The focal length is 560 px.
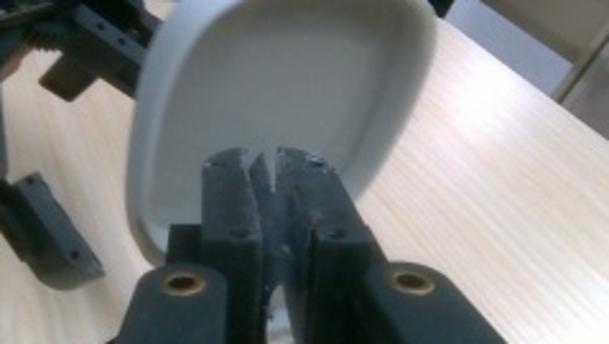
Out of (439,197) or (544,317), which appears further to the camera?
(439,197)

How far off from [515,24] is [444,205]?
1273mm

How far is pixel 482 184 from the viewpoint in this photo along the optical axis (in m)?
0.421

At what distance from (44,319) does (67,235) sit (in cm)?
8.3

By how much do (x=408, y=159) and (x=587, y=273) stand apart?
129 millimetres

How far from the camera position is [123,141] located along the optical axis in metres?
0.324

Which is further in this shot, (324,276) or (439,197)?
(439,197)

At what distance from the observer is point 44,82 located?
225 millimetres

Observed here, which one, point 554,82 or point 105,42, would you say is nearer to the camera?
point 105,42

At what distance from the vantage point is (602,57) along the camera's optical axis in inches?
53.94

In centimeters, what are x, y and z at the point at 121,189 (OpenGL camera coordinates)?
(-10.1, -1.0, -29.4)

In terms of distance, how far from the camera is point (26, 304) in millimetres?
224

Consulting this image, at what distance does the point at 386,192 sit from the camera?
374 mm

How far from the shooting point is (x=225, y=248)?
0.075 m

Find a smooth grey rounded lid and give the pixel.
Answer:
(281, 80)

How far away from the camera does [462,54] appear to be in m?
0.601

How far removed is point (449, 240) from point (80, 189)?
0.222 m

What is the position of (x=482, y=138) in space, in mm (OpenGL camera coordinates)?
(140, 27, -474)
